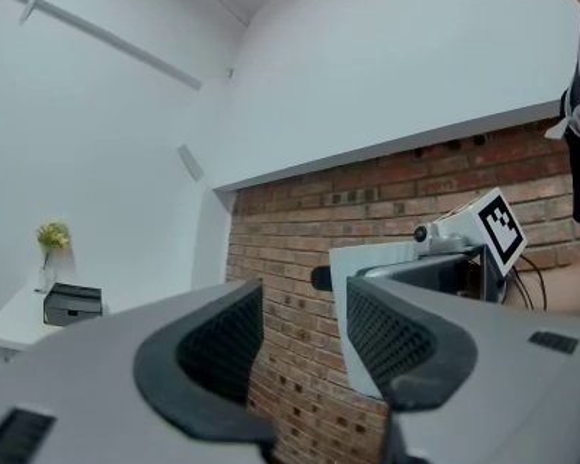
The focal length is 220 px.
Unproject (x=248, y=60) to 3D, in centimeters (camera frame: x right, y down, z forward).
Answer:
(-32.7, -122.3, 125.7)

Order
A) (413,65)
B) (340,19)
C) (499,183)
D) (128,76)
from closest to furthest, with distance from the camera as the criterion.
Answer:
(499,183) < (413,65) < (340,19) < (128,76)

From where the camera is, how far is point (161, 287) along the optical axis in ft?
3.886

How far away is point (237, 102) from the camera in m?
1.234

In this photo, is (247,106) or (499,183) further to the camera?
(247,106)

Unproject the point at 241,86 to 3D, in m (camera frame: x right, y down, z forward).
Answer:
(-0.348, -0.963, 1.241)

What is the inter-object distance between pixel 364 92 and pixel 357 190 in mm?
366

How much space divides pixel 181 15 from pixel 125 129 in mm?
984

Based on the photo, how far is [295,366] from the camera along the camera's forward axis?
86.8cm

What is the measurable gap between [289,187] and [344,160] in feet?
1.107

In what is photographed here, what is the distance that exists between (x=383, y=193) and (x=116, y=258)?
50.46 inches

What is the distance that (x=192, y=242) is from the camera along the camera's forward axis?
119.9 cm

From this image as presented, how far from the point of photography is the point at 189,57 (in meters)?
1.116

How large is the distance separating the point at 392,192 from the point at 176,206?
1166 millimetres

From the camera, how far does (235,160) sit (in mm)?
1128

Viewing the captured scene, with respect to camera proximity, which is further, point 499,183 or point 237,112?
point 237,112

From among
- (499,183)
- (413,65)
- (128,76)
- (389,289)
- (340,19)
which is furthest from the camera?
(128,76)

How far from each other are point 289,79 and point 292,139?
388 mm

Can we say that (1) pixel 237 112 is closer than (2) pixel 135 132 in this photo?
No

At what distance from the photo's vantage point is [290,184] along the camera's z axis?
39.54 inches

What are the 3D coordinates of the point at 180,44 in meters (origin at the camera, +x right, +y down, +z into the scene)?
(-0.786, -1.217, 1.050)

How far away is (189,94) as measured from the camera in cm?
121.8

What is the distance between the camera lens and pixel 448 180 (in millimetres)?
542
